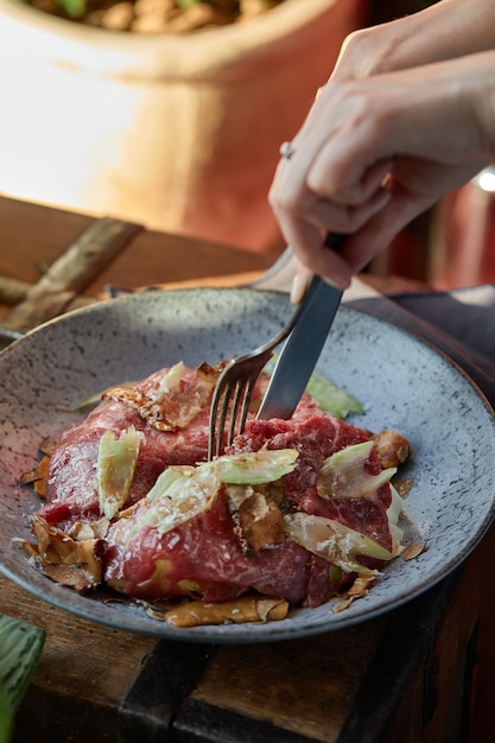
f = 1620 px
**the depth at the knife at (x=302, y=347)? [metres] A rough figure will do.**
Looks like 0.81 m.

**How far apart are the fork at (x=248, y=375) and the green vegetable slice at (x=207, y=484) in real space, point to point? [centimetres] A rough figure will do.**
The distance is about 9 cm.

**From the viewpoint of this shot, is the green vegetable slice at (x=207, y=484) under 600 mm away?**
no

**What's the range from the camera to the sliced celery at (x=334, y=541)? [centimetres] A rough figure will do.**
Looks like 76 cm.

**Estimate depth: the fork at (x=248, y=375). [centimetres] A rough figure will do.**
82 cm or so.

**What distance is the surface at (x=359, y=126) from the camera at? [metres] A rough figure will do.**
I'd estimate 0.71 m.

